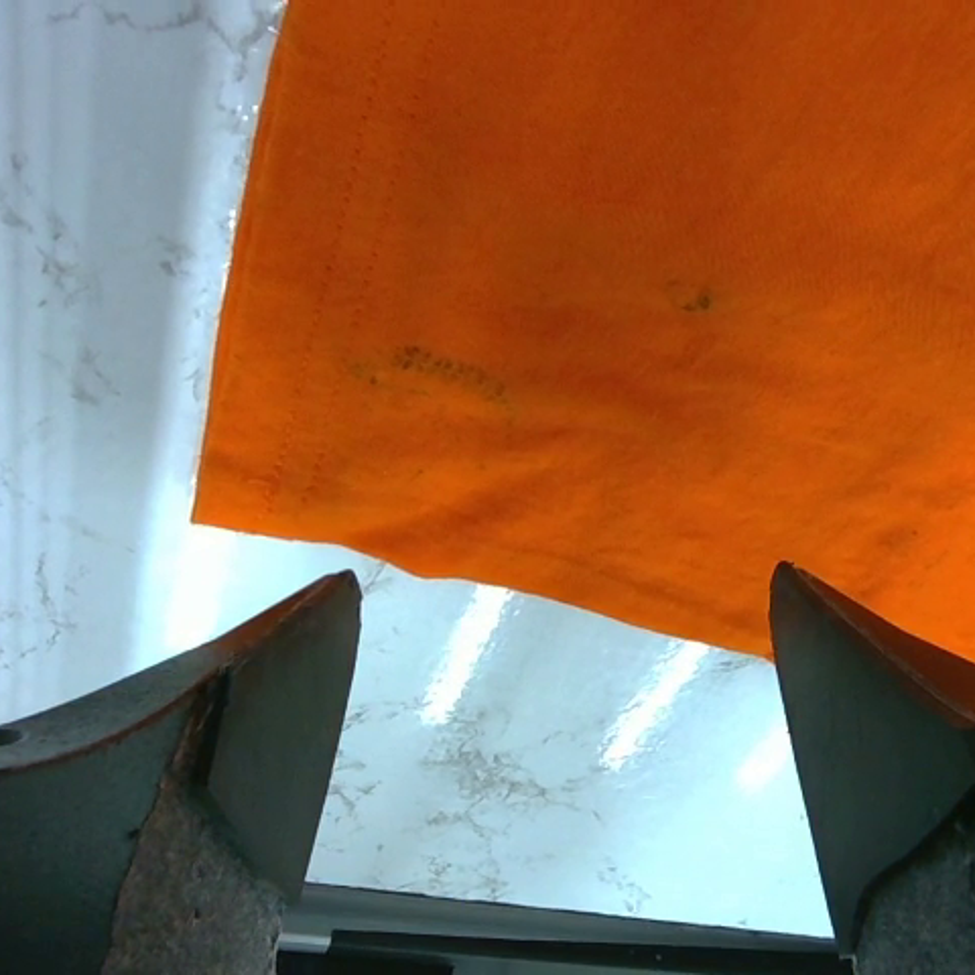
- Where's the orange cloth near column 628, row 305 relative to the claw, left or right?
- It's right for the orange cloth near column 628, row 305.
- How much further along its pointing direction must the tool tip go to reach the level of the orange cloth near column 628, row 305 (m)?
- 0.040m along the approach axis.
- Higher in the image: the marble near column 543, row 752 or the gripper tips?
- In the image, the gripper tips appear higher than the marble near column 543, row 752.
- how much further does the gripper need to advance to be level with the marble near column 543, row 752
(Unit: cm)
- Approx. 0.9cm.
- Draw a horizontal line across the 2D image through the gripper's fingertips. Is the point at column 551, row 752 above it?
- No.
